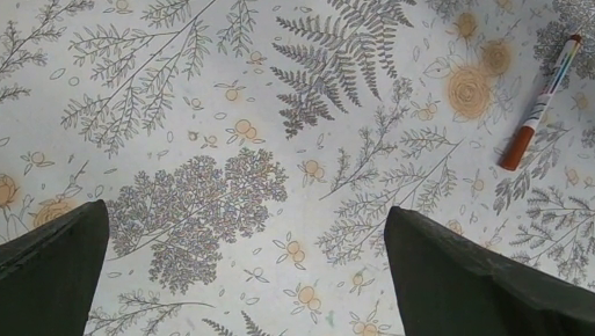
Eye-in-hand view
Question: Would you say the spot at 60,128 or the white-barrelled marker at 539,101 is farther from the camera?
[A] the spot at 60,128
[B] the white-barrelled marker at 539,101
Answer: B

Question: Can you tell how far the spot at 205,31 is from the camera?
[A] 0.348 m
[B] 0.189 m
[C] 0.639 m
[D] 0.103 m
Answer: A

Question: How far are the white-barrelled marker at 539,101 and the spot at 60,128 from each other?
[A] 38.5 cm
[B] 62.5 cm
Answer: A

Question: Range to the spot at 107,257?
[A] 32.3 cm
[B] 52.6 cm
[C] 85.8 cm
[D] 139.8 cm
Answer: A

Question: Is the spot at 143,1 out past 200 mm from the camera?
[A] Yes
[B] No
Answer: A

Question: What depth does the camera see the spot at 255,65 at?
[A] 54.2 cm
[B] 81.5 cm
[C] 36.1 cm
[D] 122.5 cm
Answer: C

